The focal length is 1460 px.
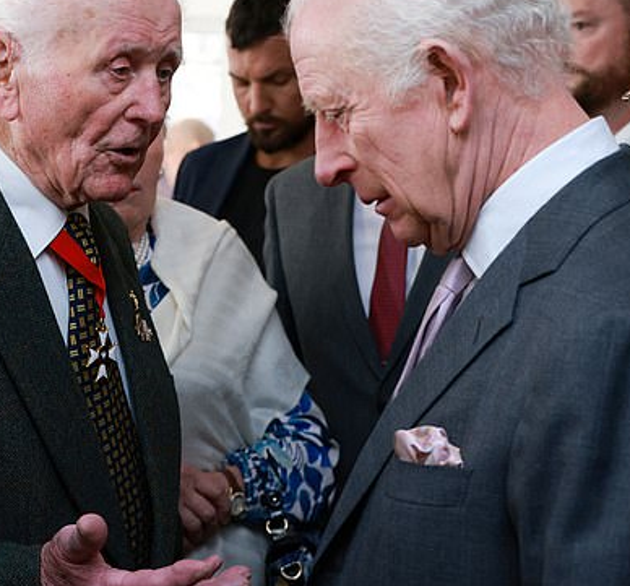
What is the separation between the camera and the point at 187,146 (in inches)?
356

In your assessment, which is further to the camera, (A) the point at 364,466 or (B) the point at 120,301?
(B) the point at 120,301

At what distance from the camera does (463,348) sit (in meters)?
1.60

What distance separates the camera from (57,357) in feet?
5.84

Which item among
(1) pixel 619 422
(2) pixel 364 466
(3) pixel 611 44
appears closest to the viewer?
(1) pixel 619 422

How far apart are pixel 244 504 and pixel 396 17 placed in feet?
3.83

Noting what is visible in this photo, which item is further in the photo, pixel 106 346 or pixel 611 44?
pixel 611 44

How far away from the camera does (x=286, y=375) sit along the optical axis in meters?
2.69

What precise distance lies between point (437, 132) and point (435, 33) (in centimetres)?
12

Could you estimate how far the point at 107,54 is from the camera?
1855 mm

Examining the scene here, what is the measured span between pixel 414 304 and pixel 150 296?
52 centimetres

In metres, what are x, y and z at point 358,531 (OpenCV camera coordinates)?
(0.05, 0.28, 1.68)

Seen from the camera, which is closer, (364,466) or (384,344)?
(364,466)

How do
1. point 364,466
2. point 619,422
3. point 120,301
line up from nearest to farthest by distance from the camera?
point 619,422 → point 364,466 → point 120,301

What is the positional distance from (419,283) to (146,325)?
83 cm

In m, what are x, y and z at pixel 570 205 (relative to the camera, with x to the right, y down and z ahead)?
(0.28, -0.09, 1.59)

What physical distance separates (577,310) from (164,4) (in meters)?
0.75

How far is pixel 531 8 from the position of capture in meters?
1.66

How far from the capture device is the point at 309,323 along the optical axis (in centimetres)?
296

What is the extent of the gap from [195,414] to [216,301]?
0.75 ft

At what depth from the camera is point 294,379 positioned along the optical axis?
270 centimetres

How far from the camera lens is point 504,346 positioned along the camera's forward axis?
156 cm

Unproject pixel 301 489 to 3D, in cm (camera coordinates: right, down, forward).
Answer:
(-2, 35, 258)
